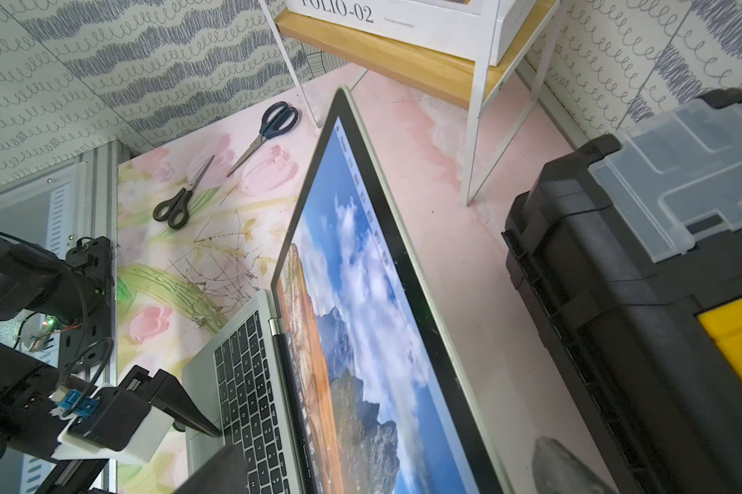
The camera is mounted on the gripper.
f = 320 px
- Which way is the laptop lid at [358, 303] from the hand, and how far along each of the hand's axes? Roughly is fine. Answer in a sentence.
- Using the gripper's own axes, the move from the fingertips to the laptop lid at [358, 303] is 2cm left, 0cm up and 8cm forward.
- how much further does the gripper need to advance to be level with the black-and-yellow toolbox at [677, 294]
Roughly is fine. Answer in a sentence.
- Along where the gripper points, the separation between its tips and the black-and-yellow toolbox at [677, 294] is 11cm.
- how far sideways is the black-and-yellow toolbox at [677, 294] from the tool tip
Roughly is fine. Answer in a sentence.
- Compared with the fingertips, the black-and-yellow toolbox at [677, 294] sits off to the side by 18cm right.
